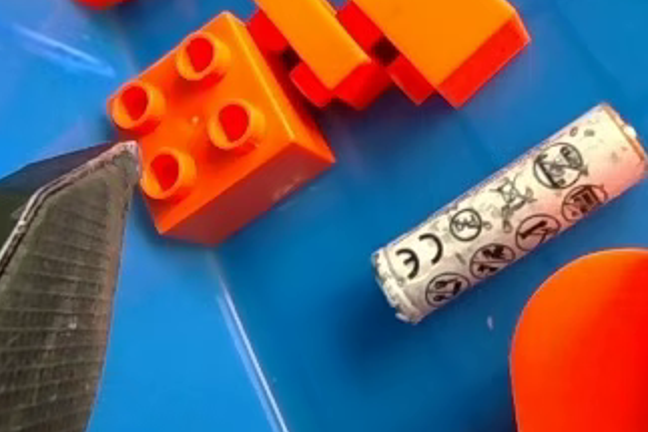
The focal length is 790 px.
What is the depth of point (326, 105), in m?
0.158
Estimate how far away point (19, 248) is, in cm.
6.8
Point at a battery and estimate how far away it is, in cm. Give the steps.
Position in the image: (592, 159)
Endpoints: (386, 294), (635, 132)
Apparent size = sqrt((635 - 386)**2 + (294 - 132)**2) = 297 px
Actual size ~ 4.8 cm
Distance from the camera = focal length * actual size / apparent size = 790 * 4.8 / 297 = 12.8 cm
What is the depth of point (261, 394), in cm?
14.6
